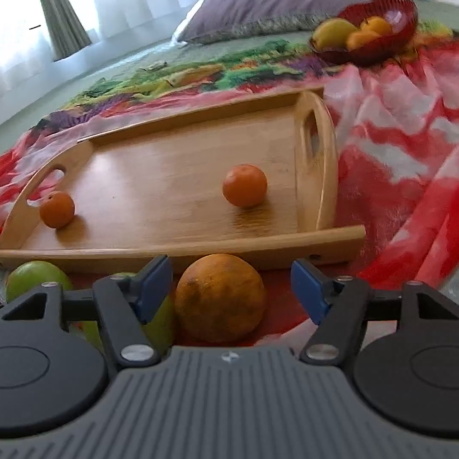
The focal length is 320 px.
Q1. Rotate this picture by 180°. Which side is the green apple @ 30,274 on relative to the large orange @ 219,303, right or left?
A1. Right.

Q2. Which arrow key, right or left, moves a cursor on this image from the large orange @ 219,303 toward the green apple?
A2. Left.

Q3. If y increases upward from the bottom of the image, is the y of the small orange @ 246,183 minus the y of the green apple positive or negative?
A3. Positive.

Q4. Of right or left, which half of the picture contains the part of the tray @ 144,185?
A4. Left.

